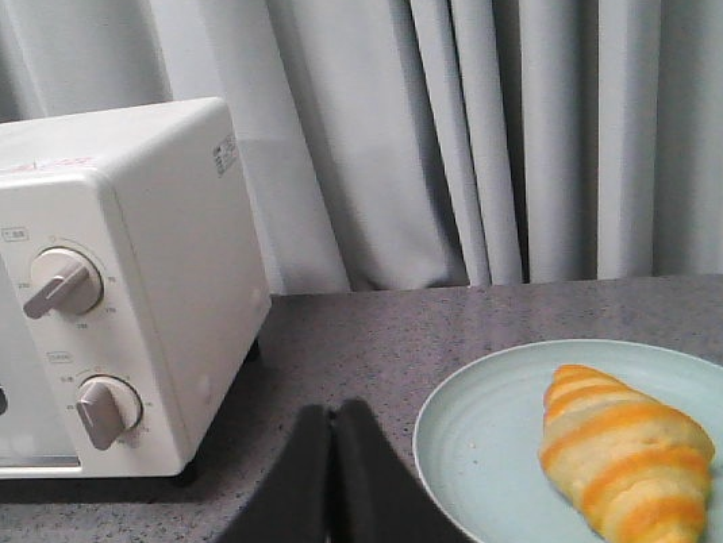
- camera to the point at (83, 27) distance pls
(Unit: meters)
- 0.586 meters
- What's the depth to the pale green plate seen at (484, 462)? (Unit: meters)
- 0.394 meters
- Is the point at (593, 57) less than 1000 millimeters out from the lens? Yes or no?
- yes
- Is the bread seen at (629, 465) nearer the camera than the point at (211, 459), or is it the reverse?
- the bread seen at (629, 465)
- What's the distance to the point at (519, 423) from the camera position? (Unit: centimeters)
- 42.3 centimeters
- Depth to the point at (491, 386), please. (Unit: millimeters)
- 450 millimeters
